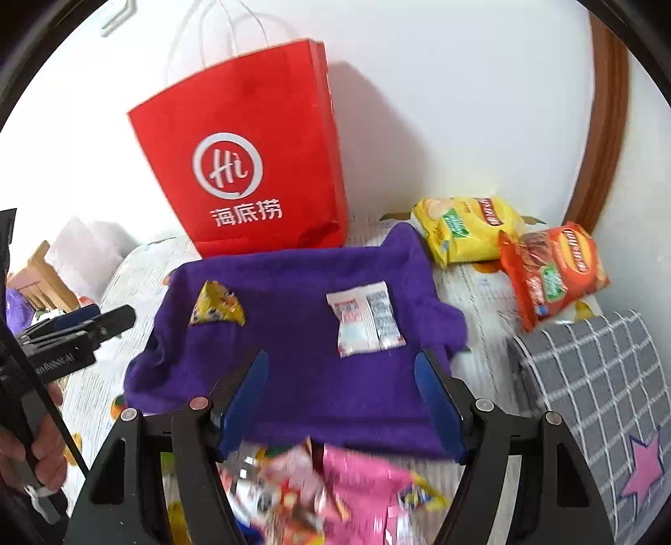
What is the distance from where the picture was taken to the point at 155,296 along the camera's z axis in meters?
0.347

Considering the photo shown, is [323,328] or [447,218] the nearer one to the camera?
[323,328]

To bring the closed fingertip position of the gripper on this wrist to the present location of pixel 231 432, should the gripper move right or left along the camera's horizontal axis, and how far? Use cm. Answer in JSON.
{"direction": "left", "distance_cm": 3.5}

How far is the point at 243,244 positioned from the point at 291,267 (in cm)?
7.9

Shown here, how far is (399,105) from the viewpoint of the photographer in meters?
0.284

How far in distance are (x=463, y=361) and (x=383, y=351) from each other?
8.4cm

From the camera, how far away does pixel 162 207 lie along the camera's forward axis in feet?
1.330

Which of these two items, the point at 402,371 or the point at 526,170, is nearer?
the point at 402,371

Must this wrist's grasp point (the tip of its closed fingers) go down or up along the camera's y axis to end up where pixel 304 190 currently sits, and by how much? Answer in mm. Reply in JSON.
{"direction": "up", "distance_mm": 140}

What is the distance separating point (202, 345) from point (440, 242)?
31.3 cm

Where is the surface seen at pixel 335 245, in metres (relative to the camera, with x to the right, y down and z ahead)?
(-0.007, -0.051, 0.330)

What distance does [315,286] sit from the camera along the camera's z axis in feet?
1.016

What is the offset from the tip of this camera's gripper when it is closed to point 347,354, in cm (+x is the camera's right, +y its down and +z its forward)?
(0.5, 3.1, 11.9)

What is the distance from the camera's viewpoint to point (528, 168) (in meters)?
0.324

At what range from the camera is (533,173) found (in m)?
0.330

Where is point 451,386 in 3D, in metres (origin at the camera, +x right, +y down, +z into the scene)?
(0.039, 0.036, 0.081)

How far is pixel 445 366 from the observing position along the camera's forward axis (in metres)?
0.201

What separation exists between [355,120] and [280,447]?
1.307 feet

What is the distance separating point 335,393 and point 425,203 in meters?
0.268

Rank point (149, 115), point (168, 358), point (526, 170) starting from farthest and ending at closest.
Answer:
point (526, 170)
point (168, 358)
point (149, 115)

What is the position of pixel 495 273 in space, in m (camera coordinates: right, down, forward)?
(0.209, -0.017, 0.303)

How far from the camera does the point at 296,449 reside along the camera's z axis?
180 mm

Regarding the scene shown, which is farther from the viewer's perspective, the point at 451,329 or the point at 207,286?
the point at 207,286

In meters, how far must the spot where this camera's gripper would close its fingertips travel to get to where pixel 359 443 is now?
0.098

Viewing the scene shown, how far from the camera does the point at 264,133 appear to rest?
0.213 metres

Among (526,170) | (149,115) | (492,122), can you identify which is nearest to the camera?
(149,115)

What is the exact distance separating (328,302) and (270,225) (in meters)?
0.120
